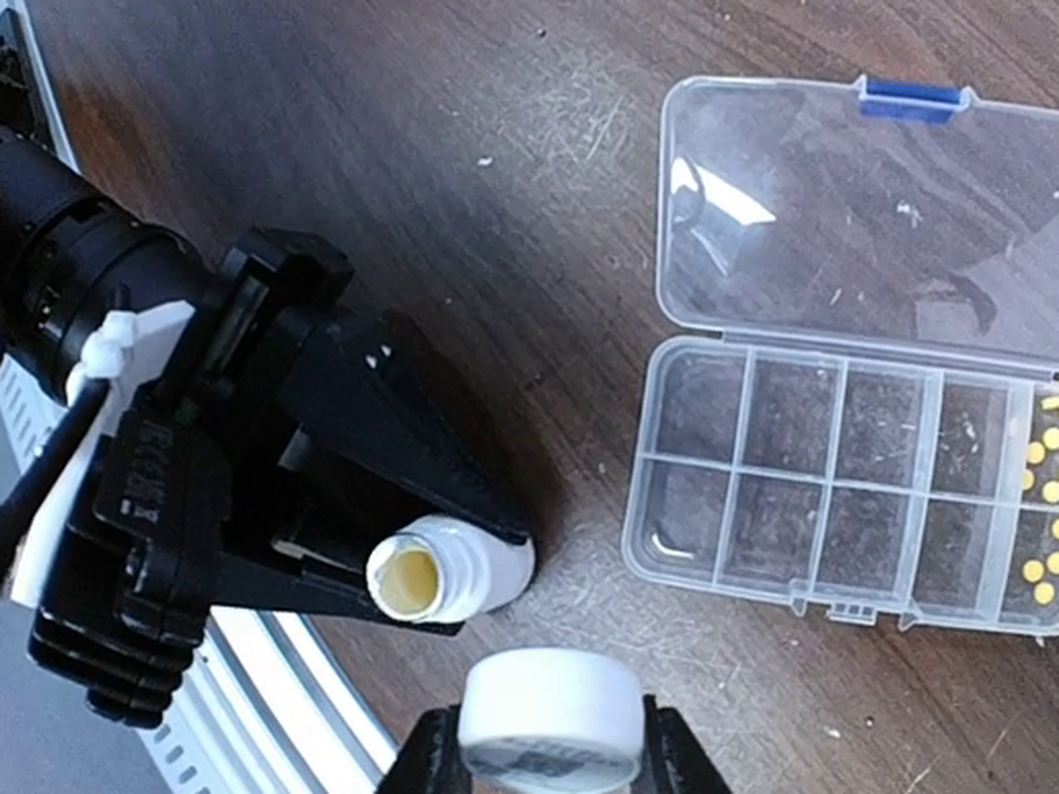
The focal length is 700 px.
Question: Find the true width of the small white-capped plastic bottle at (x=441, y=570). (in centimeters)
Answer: Around 2.6 centimeters

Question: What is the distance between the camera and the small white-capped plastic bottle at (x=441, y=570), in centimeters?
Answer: Around 16.1 centimeters

